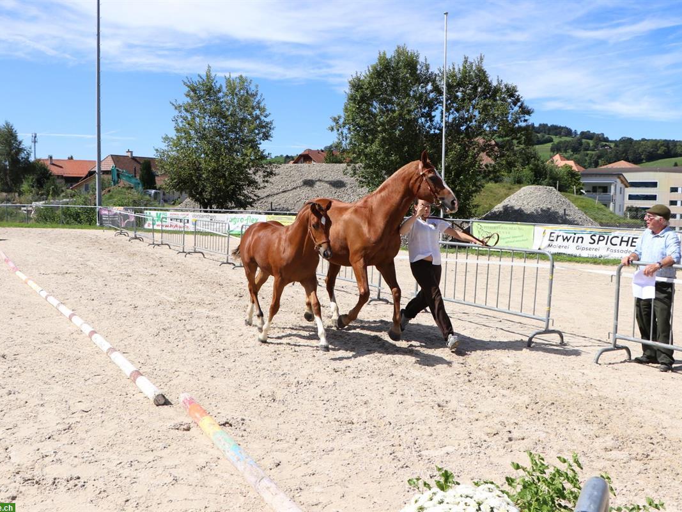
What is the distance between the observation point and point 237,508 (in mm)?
3195

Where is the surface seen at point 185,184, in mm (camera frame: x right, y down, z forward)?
(-12232, -5613, 43015)

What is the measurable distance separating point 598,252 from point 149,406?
737 inches

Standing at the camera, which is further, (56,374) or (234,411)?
(56,374)

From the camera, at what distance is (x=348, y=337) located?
7477mm

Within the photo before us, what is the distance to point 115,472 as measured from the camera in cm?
360

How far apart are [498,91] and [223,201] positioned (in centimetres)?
2252

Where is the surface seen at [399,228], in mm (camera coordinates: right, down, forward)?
(738, -342, 6884)

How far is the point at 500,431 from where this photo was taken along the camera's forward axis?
174 inches

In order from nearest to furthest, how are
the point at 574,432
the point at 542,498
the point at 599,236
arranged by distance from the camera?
the point at 542,498 → the point at 574,432 → the point at 599,236

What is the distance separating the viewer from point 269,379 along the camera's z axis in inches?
224

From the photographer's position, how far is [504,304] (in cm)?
1081

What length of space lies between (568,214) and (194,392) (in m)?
37.0

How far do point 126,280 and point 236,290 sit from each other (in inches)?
113

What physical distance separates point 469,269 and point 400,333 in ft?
34.9

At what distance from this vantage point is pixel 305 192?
4989cm

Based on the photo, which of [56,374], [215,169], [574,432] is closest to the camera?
[574,432]

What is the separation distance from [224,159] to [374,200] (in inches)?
1494

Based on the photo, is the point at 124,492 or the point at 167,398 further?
the point at 167,398

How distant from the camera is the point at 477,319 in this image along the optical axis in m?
9.45

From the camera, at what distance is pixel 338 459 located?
386cm

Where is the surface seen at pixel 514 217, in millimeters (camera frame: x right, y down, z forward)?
(11699, -2562, 36921)

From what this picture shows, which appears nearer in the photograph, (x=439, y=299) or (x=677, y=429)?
(x=677, y=429)
